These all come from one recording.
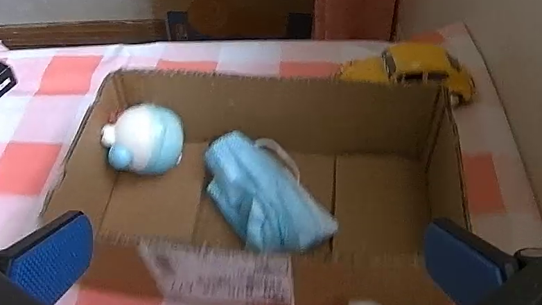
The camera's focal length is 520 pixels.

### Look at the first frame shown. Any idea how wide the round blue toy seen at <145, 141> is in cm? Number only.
5.5

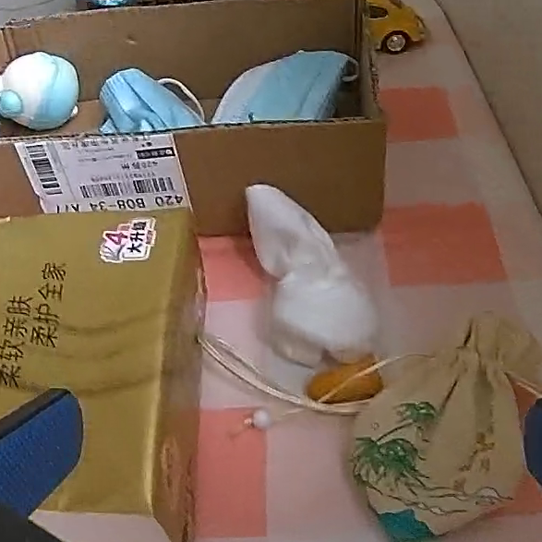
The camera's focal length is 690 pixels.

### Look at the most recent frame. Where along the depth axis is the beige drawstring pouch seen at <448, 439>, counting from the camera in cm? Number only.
22.7

